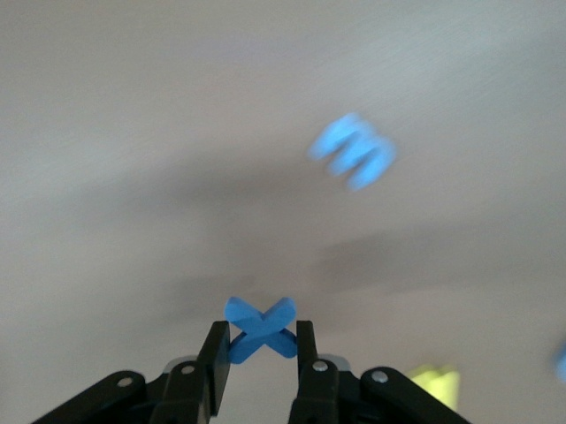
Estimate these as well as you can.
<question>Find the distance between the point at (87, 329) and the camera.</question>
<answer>Looks like 23.9cm.</answer>
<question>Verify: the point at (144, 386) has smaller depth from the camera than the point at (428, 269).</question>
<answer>Yes</answer>
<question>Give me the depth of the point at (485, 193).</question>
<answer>Around 18.9cm.</answer>
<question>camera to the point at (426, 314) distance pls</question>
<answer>Maybe 21.1cm.</answer>
